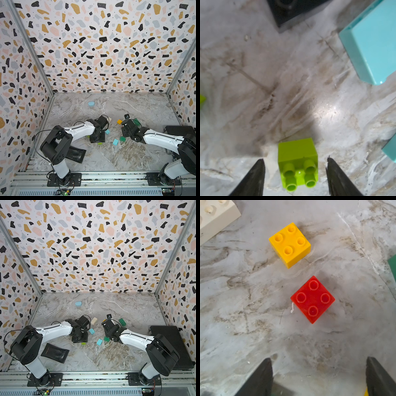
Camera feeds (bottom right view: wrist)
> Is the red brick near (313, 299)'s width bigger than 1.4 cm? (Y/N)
Y.
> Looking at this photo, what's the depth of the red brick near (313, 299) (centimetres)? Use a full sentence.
The distance between the lens and the red brick near (313, 299) is 15.1 cm.
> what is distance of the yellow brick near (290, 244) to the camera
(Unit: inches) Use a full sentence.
Seen from the camera, the yellow brick near (290, 244) lies at a depth of 6.4 in.
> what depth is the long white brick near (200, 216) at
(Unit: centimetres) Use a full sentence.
From the lens, the long white brick near (200, 216) is about 15.5 cm away.
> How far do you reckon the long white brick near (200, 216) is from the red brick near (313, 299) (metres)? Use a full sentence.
Between the long white brick near (200, 216) and the red brick near (313, 299), the distance is 0.135 m.
